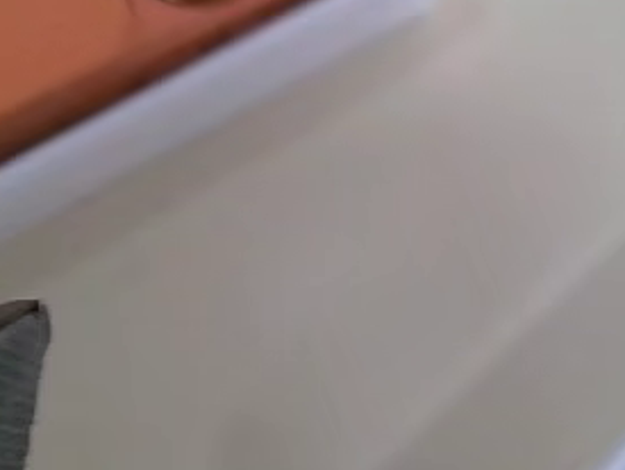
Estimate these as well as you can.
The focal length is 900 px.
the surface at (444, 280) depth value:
0.171 meters
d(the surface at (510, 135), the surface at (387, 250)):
0.038 meters
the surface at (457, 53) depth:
0.193 meters
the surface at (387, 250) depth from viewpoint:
0.173 meters
